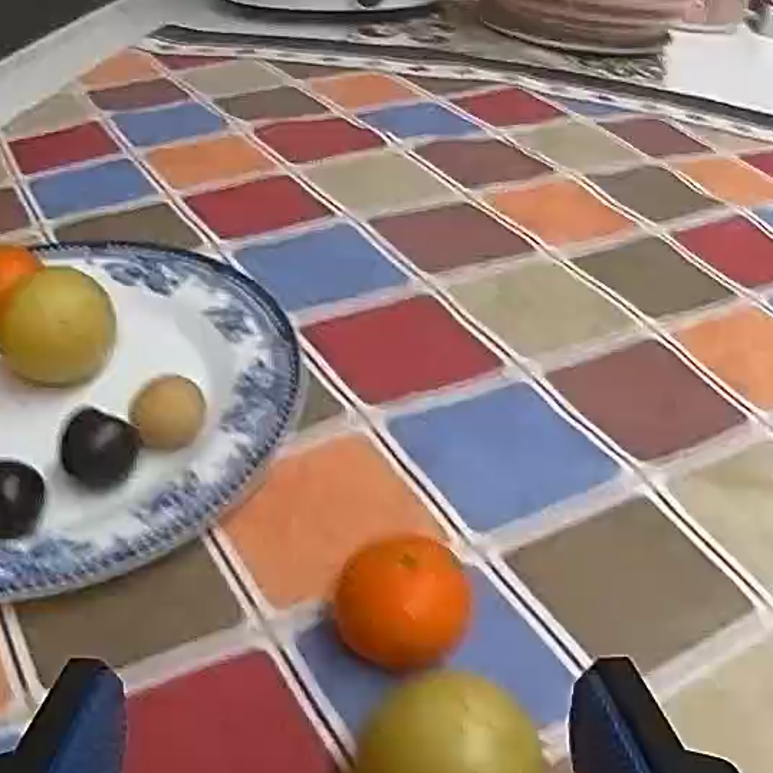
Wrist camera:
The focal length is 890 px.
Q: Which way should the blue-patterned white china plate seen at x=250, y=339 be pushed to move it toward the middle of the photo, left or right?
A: right
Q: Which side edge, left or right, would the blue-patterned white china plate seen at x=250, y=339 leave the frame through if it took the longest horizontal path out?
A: right
